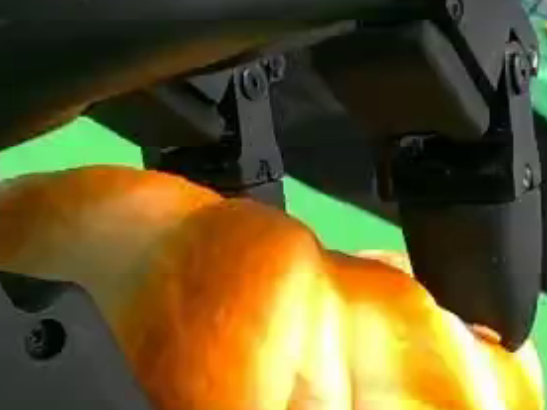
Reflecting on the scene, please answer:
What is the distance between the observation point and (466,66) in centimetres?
12.2

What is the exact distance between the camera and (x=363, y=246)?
0.475m

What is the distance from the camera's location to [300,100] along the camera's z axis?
3.058 ft

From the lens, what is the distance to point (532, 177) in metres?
0.136

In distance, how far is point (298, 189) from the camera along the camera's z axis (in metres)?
0.502
